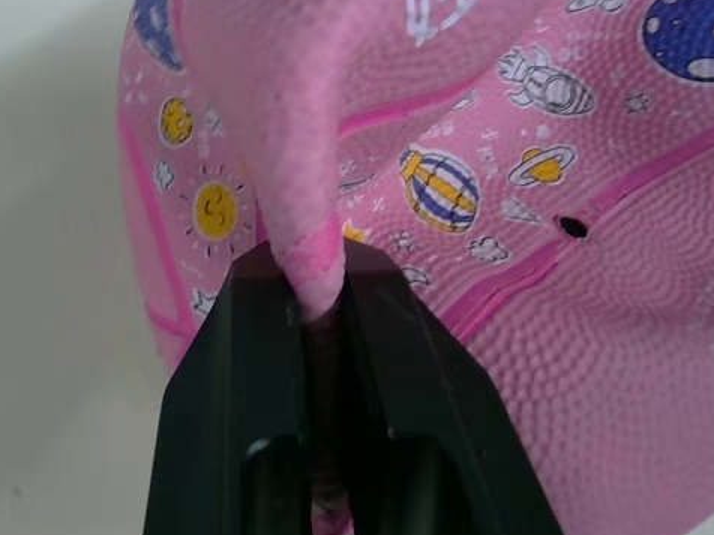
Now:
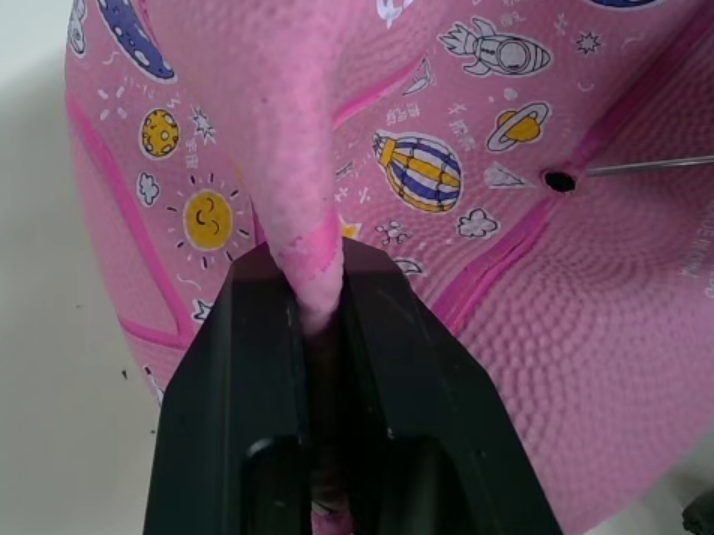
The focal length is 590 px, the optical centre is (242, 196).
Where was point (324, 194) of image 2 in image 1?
moved
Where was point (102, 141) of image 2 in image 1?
moved
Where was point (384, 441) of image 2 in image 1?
on the gripper
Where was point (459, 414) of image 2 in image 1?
on the gripper
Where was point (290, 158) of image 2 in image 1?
moved
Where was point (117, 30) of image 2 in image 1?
hidden
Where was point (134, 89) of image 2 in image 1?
moved
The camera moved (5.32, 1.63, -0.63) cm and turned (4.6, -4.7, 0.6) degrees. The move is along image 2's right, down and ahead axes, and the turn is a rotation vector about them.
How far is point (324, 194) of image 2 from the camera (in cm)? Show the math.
Same point in image 1: it moved, so can't triangulate
Depth by eye ≈ 7.0 cm
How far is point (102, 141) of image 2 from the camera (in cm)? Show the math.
Same point in image 1: it moved, so can't triangulate
Depth by eye ≈ 13.5 cm
